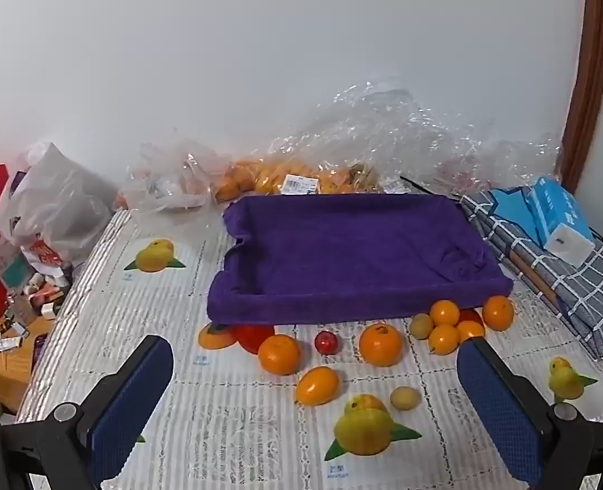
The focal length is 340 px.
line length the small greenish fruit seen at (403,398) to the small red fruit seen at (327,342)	3.7 inches
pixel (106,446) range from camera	2.5 inches
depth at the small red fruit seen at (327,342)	12.9 inches
